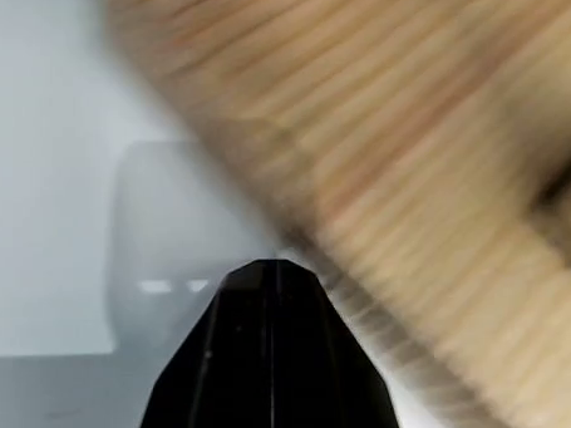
Checking: how far is the spot at (531, 98) from my camera right now?
(A) 3.9 inches
(B) 7.2 inches
(C) 2.1 inches
(A)
In this picture, how far from the camera is the spot at (498, 89)?
(A) 2.6 inches
(B) 3.8 inches
(C) 1.8 inches
(D) 5.5 inches
(B)
Calculate the distance from the spot at (344, 68) to the spot at (531, 98).
(A) 1.9 inches
(B) 1.1 inches
(C) 0.7 inches
(D) 3.3 inches
(A)
Distance from camera: which is greater, the spot at (144, 158) or the spot at (452, 278)?
(A) the spot at (452, 278)
(B) the spot at (144, 158)
(B)
